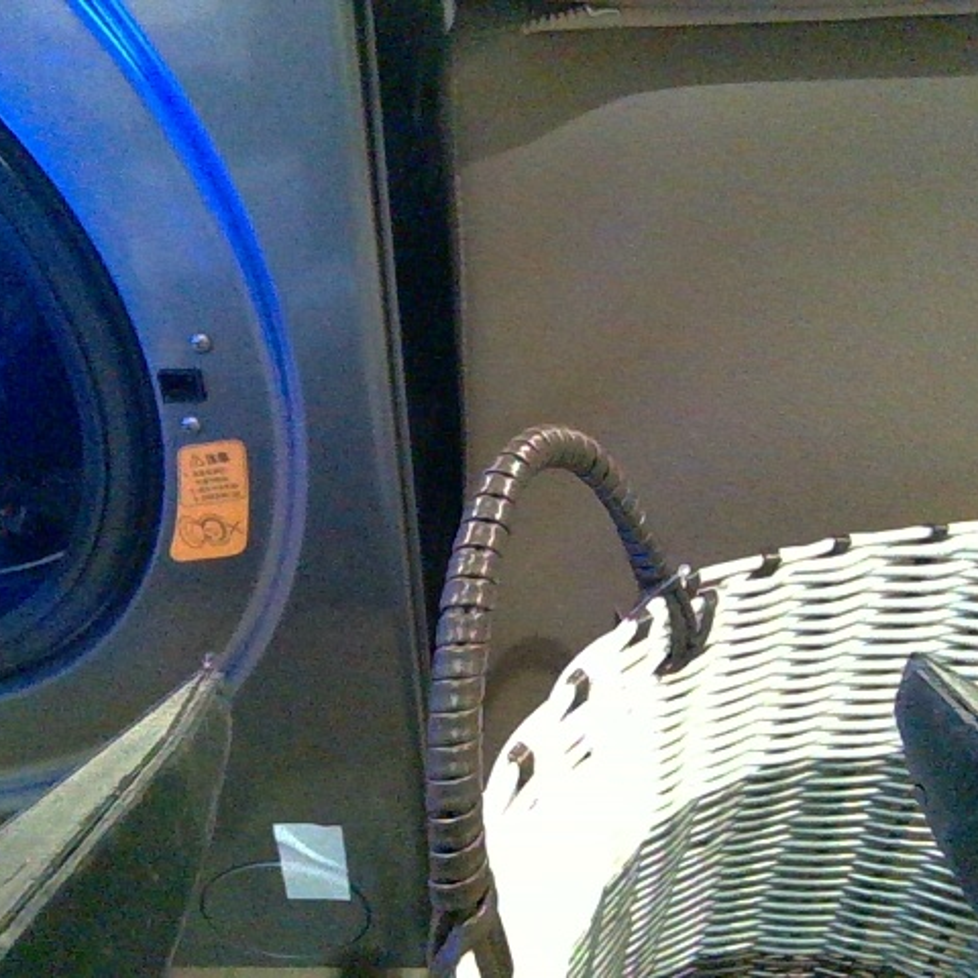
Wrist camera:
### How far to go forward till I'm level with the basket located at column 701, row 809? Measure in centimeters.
15.9 centimeters

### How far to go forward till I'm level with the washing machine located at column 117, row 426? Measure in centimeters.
24.7 centimeters

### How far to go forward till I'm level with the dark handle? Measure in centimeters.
2.1 centimeters

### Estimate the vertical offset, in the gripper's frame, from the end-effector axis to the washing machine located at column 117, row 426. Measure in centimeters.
8.1 centimeters down

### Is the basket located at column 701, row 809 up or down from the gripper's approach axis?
down

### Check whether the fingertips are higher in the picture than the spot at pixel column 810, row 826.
yes

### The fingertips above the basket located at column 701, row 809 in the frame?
yes

